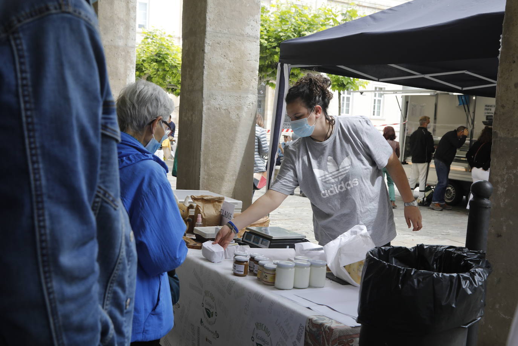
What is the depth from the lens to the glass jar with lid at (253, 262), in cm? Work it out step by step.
Edges: (254, 253), (252, 273)
Physical size across the line of sight ≈ 10.2 cm
Apparent size = √((254 − 252)² + (273 − 253)²) = 20 px
Focal length ≈ 500 px
Distance from the camera = focal length × physical size / apparent size = 500 × 10.2 / 20 = 255.0 cm
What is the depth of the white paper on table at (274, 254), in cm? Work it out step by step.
Edges: (249, 254), (295, 254)
Physical size across the line of sight ≈ 26.5 cm
Apparent size = 295 − 249 = 46 px
Distance from the camera = focal length × physical size / apparent size = 500 × 26.5 / 46 = 288.0 cm
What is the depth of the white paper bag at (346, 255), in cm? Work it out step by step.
Edges: (331, 271), (374, 244)
Physical size across the line of sight ≈ 24.2 cm
Apparent size = √((374 − 331)² + (271 − 244)²) = 51 px
Distance from the camera = focal length × physical size / apparent size = 500 × 24.2 / 51 = 237.3 cm
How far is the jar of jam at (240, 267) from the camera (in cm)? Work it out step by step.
Edges: (240, 255), (240, 276)
Physical size across the line of sight ≈ 10.2 cm
Apparent size = 276 − 255 = 21 px
Distance from the camera = focal length × physical size / apparent size = 500 × 10.2 / 21 = 242.9 cm
